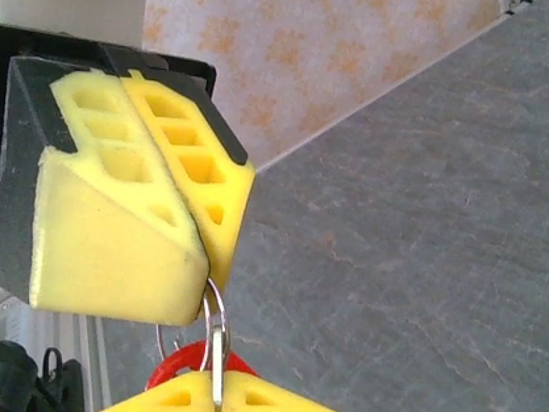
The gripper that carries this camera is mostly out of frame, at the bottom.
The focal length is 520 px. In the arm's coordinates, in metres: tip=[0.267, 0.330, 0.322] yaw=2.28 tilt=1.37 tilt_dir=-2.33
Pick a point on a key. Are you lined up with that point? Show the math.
Key: pixel (216, 354)
Where the gripper would land if lowered straight down: (223, 398)
Gap right in the picture ≈ 0.003 m
Gap up in the picture ≈ 0.003 m
Picture right, in the arm's axes = (cos(yaw), sin(yaw)) = (cos(2.28), sin(2.28)) = (-0.651, 0.759)
Picture up, in the arm's axes = (-sin(yaw), cos(yaw)) = (-0.759, -0.651)
Move = gap right × picture right + gap up × picture up = 0.003 × (-0.651, 0.759) + 0.003 × (-0.759, -0.651) = (-0.004, 0.000) m
Target = tip + move = (0.267, 0.330) + (-0.004, 0.000) = (0.263, 0.330) m
Length of the move = √((-0.004)² + 0.000²) = 0.004 m
Lined up (within 0.02 m)? 0.004 < 0.02, so yes
